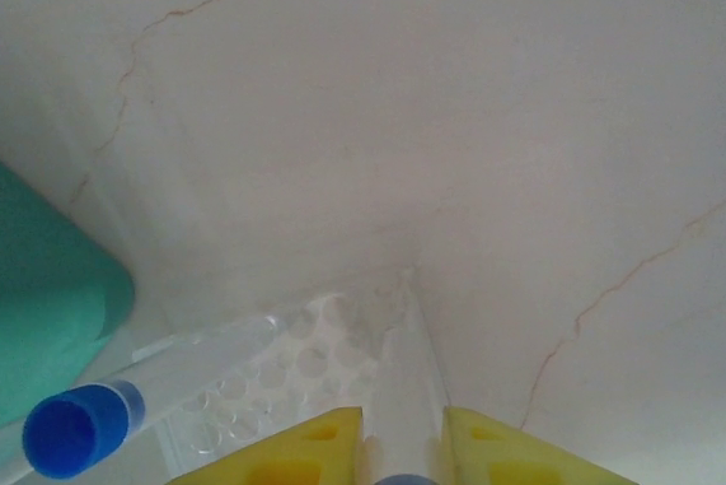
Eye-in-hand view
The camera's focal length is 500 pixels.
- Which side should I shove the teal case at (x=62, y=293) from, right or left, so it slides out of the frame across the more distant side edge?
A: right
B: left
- B
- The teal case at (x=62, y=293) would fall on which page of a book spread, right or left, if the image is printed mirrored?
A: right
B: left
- A
